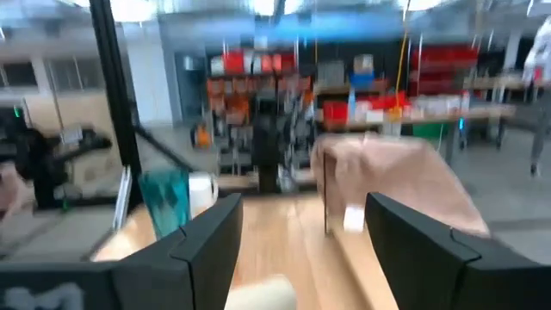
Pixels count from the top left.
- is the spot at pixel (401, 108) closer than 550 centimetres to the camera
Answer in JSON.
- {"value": true}
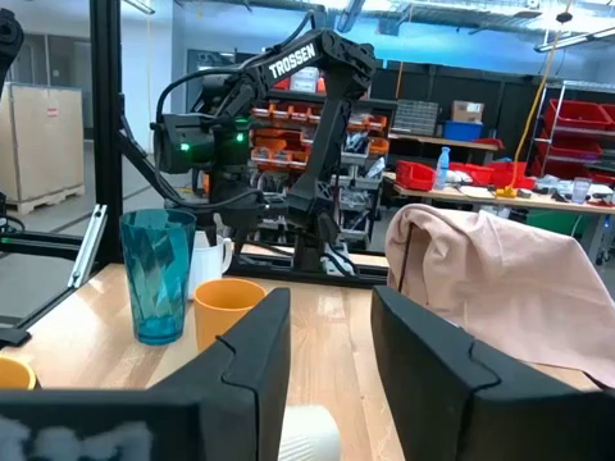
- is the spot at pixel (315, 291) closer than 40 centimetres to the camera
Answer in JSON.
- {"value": false}
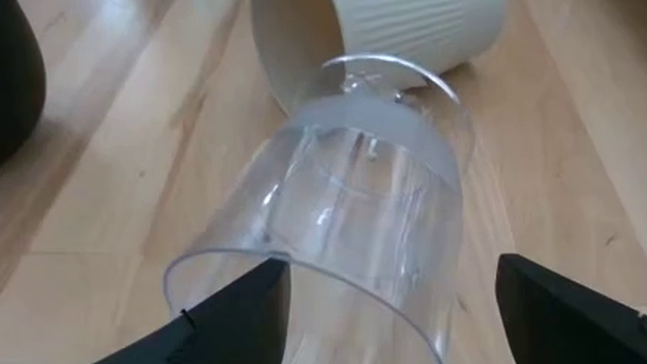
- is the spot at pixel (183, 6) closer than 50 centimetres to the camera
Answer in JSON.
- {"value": true}
